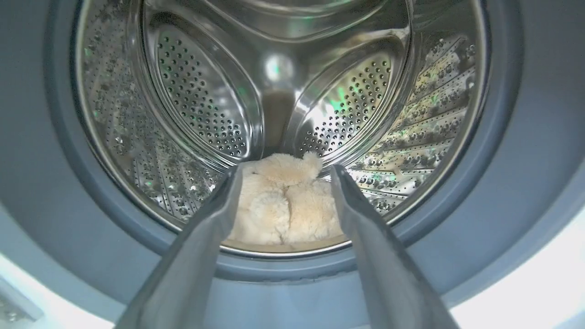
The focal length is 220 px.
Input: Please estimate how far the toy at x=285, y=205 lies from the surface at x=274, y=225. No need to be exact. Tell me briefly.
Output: From the toy at x=285, y=205 to the surface at x=274, y=225 it is 3 cm.
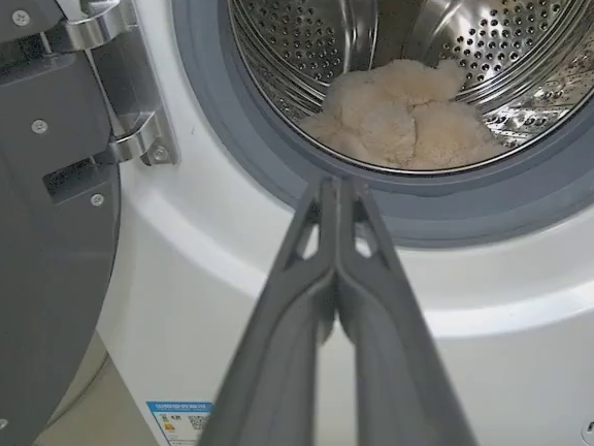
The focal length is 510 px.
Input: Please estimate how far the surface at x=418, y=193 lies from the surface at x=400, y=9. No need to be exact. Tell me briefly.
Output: From the surface at x=418, y=193 to the surface at x=400, y=9 it is 24 cm.
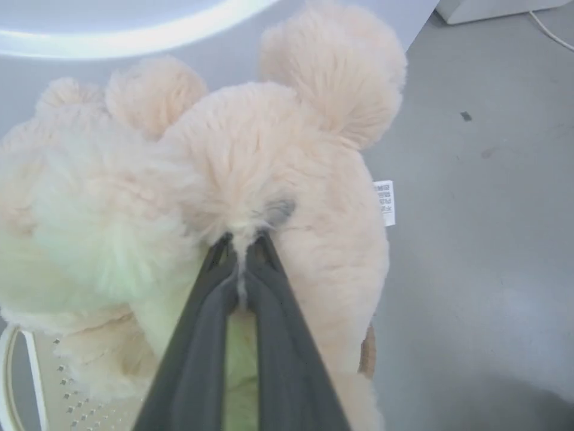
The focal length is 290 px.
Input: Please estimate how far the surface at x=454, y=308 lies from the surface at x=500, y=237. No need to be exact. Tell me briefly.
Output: From the surface at x=454, y=308 to the surface at x=500, y=237 it is 15 cm.
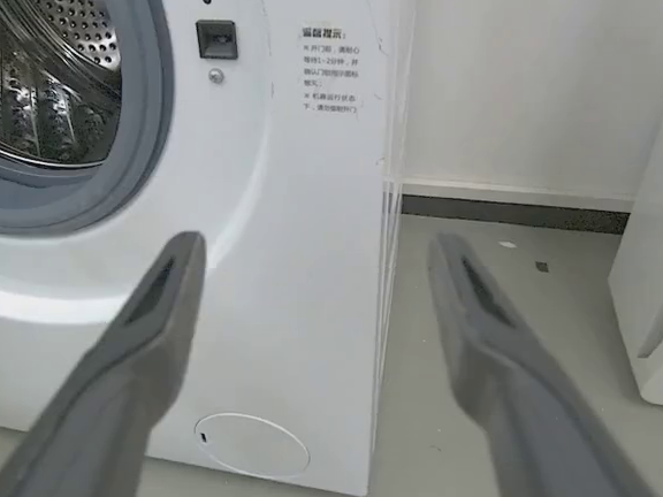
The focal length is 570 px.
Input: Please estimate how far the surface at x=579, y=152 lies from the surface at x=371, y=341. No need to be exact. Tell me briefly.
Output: From the surface at x=579, y=152 to the surface at x=371, y=341 it is 59 cm.
